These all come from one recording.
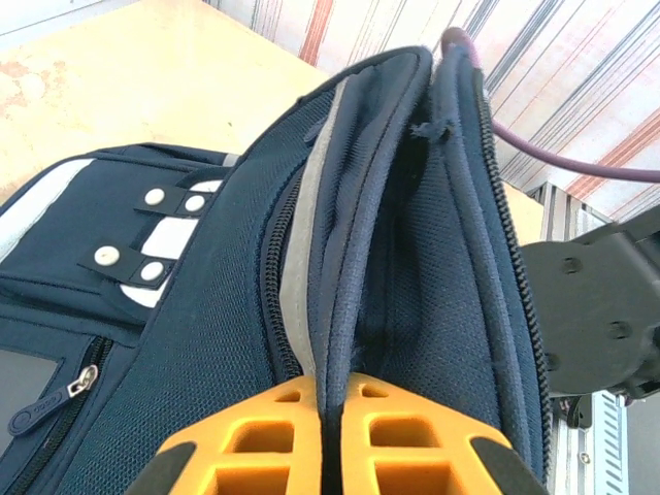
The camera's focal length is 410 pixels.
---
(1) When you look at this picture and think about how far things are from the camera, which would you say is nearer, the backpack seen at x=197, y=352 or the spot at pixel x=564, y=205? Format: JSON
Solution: {"value": "backpack seen at x=197, y=352"}
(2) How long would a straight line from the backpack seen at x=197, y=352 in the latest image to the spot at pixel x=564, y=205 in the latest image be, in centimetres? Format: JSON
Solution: {"value_cm": 70.5}
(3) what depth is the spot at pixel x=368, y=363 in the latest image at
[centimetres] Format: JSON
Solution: {"value_cm": 9.8}
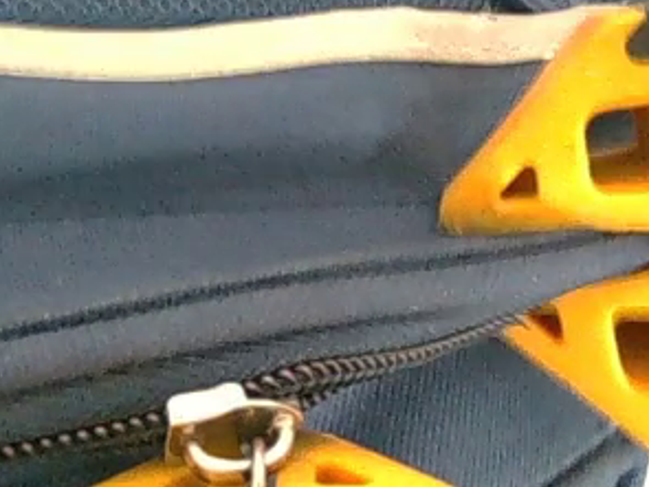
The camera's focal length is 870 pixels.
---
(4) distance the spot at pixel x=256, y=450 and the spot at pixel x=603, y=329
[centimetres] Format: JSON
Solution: {"value_cm": 3.9}
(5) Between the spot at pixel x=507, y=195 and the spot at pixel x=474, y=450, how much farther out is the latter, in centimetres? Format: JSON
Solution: {"value_cm": 4.0}
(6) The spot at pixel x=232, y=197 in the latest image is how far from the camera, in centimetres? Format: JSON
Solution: {"value_cm": 10.3}
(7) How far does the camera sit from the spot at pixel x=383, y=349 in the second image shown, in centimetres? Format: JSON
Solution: {"value_cm": 9.6}
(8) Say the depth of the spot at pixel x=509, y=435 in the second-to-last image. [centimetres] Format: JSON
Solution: {"value_cm": 7.4}
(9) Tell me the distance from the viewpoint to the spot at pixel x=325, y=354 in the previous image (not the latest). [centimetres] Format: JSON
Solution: {"value_cm": 7.6}
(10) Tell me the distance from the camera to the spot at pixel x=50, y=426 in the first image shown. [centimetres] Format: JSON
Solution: {"value_cm": 22.1}
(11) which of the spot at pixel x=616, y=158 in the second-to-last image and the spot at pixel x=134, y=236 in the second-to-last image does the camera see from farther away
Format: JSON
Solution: {"value": "spot at pixel x=616, y=158 in the second-to-last image"}
